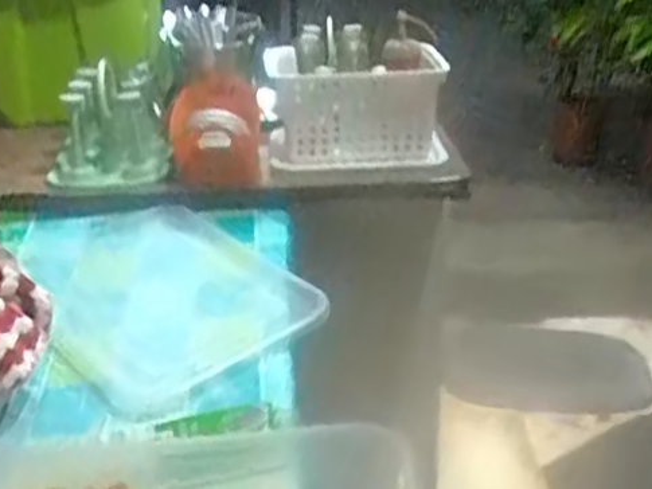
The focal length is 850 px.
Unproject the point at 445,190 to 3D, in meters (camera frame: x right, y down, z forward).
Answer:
(0.173, -0.079, 1.218)

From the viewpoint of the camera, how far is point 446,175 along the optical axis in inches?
46.39

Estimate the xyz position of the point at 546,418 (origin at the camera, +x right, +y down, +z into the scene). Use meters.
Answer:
(0.452, 0.357, 1.726)

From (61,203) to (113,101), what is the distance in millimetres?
156

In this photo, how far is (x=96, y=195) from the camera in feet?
3.772

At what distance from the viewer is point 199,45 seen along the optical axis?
4.423ft

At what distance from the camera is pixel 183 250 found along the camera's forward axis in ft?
3.300

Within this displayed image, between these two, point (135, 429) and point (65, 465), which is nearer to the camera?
point (65, 465)

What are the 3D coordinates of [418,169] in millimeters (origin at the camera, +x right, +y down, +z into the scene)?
(130, -105, 1184)

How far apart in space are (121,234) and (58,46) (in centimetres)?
39.4

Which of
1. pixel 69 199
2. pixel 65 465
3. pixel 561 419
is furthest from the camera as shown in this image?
pixel 561 419

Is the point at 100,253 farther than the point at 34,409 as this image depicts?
Yes

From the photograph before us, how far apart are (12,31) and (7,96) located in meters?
0.121

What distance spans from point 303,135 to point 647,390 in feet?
3.764

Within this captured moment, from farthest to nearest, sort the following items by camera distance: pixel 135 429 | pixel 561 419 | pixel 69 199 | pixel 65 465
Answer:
pixel 561 419 > pixel 69 199 > pixel 135 429 > pixel 65 465

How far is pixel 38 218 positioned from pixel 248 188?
0.281 m

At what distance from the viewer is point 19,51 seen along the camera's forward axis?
1332 mm

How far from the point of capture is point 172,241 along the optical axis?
3.375 ft

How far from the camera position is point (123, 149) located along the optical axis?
114.4 cm

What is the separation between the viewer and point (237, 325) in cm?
90.8

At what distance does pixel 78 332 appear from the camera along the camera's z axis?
2.980ft

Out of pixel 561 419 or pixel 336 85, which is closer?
pixel 336 85

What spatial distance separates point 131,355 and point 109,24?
1.933ft
